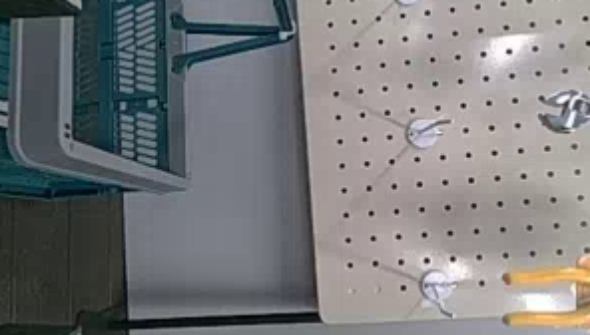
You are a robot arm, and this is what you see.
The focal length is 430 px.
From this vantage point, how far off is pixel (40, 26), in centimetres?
Approximately 22.5 cm
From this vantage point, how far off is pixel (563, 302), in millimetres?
Approximately 470 mm
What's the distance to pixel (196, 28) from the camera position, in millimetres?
Approximately 436 mm
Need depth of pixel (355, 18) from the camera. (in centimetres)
Approximately 52.7 cm
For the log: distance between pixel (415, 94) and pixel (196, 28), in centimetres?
Approximately 25.8 cm
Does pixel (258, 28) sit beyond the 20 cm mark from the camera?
Yes
